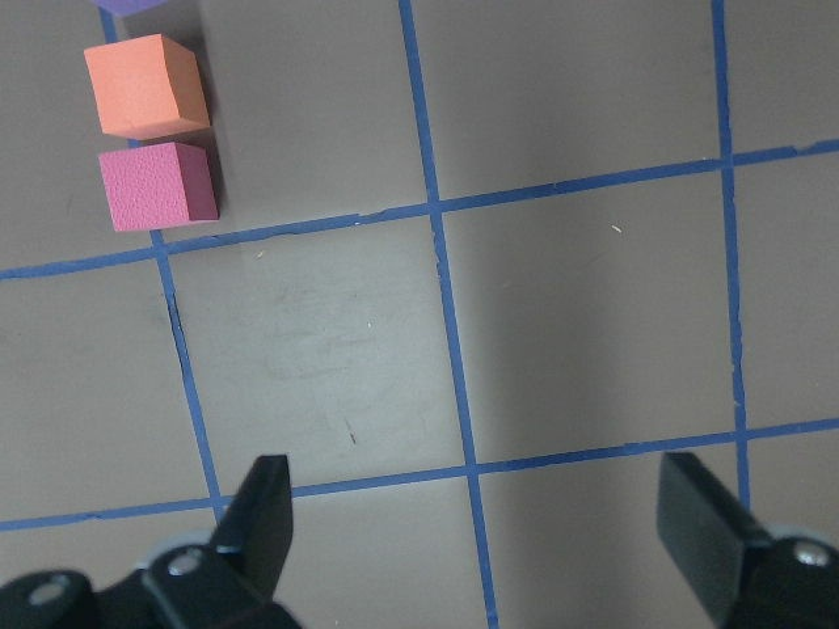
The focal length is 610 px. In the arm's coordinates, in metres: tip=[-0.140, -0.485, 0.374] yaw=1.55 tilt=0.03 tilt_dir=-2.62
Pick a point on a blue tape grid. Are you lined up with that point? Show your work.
Blue tape grid: pixel (445, 261)
Spot straight below the gripper: (460, 279)
Offset right in the image ≈ -0.012 m
Offset up in the image ≈ 0.016 m
Image right, in the arm's axes = (cos(yaw), sin(yaw)) = (cos(1.55), sin(1.55)) = (0.021, 1.000)
Image up, in the arm's axes = (-sin(yaw), cos(yaw)) = (-1.000, 0.021)
Move = offset right · image right + offset up · image up = -0.012 · (0.021, 1.000) + 0.016 · (-1.000, 0.021) = (-0.016, -0.012) m
New position = tip + move = (-0.140, -0.485) + (-0.016, -0.012) = (-0.156, -0.497) m
Length of the move = √((-0.016)² + (-0.012)²) = 0.02000 m
Lined up (within 0.02 m)? 0.02000 ≥ 0.02, so no
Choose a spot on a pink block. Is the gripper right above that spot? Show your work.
Pink block: pixel (157, 186)
Spot straight below the gripper: (460, 279)
Offset right in the image ≈ -0.227 m
Offset up in the image ≈ 0.081 m
Image right, in the arm's axes = (cos(yaw), sin(yaw)) = (cos(1.55), sin(1.55)) = (0.021, 1.000)
Image up, in the arm's axes = (-sin(yaw), cos(yaw)) = (-1.000, 0.021)
Move = offset right · image right + offset up · image up = -0.227 · (0.021, 1.000) + 0.081 · (-1.000, 0.021) = (-0.086, -0.225) m
New position = tip + move = (-0.140, -0.485) + (-0.086, -0.225) = (-0.226, -0.710) m
Length of the move = √((-0.086)² + (-0.225)²) = 0.241 m
Lined up (within 0.02 m)? 0.241 ≥ 0.02, so no
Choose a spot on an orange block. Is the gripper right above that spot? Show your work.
Orange block: pixel (146, 87)
Spot straight below the gripper: (460, 279)
Offset right in the image ≈ -0.229 m
Offset up in the image ≈ 0.153 m
Image right, in the arm's axes = (cos(yaw), sin(yaw)) = (cos(1.55), sin(1.55)) = (0.021, 1.000)
Image up, in the arm's axes = (-sin(yaw), cos(yaw)) = (-1.000, 0.021)
Move = offset right · image right + offset up · image up = -0.229 · (0.021, 1.000) + 0.153 · (-1.000, 0.021) = (-0.158, -0.226) m
New position = tip + move = (-0.140, -0.485) + (-0.158, -0.226) = (-0.298, -0.711) m
Length of the move = √((-0.158)² + (-0.226)²) = 0.276 m
Lined up (within 0.02 m)? 0.276 ≥ 0.02, so no
